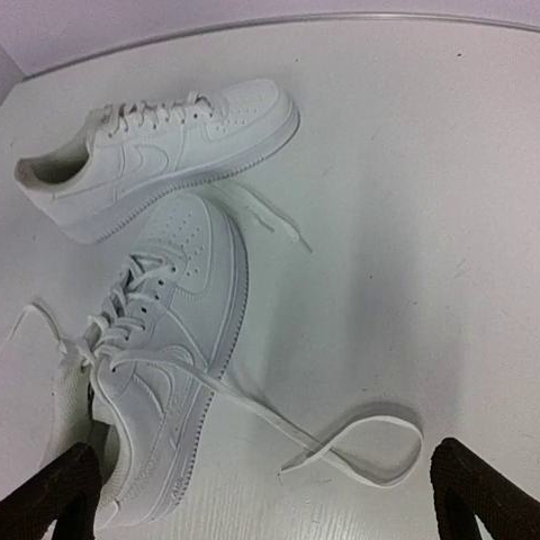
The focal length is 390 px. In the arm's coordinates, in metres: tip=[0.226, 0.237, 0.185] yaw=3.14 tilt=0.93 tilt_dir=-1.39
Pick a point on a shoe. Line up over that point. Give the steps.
Shoe: pixel (137, 152)
Where the gripper would land: (331, 448)
Offset right in the image ≈ -0.144 m
Offset up in the image ≈ 0.241 m
Image right, in the arm's axes = (cos(yaw), sin(yaw)) = (cos(3.14), sin(3.14)) = (-1.000, 0.002)
Image up, in the arm's axes = (-sin(yaw), cos(yaw)) = (-0.002, -1.000)
Move = offset right × image right + offset up × image up = -0.144 × (-1.000, 0.002) + 0.241 × (-0.002, -1.000) = (0.144, -0.241) m
Target = tip + move = (0.226, 0.237) + (0.144, -0.241) = (0.370, -0.004) m
Length of the move = √(0.144² + (-0.241)²) = 0.281 m
Lined up before moving (within 0.02 m)? 0.281 ≥ 0.02, so no
